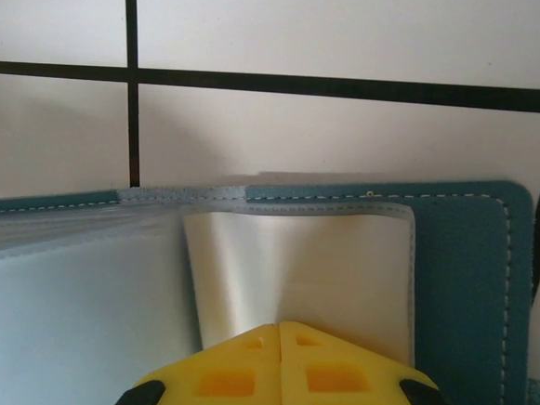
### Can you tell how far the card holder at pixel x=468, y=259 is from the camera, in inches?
Around 2.9 inches.

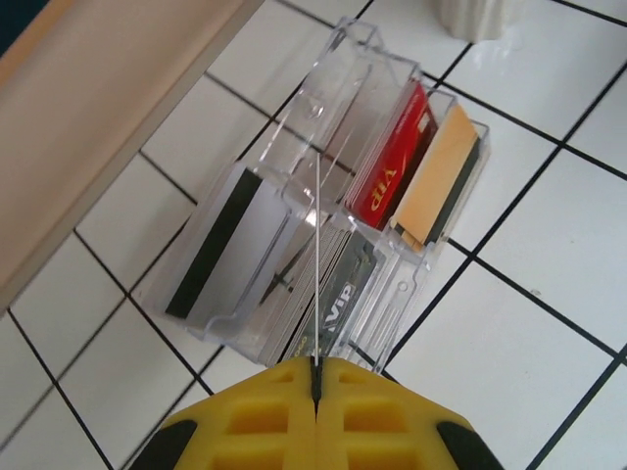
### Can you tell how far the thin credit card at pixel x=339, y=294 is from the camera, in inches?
Around 8.7 inches.

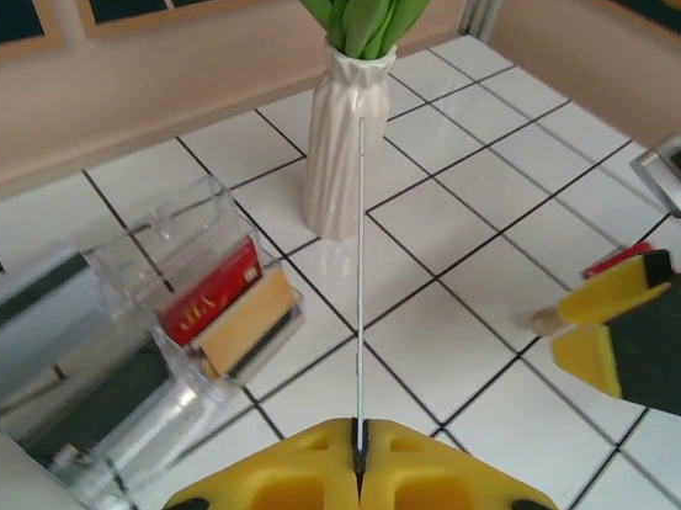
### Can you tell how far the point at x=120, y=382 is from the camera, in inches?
Around 11.4 inches.

